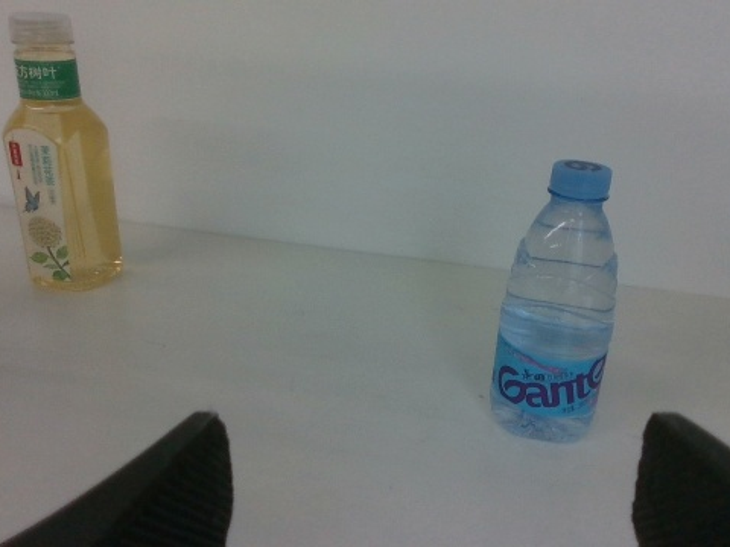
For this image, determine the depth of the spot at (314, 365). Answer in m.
~0.483m
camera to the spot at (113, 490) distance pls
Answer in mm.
~89mm
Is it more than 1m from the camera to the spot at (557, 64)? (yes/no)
no
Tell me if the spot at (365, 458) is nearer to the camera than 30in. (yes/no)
yes
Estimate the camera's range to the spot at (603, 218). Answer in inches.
~14.3in
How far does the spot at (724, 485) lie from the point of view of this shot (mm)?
~88mm
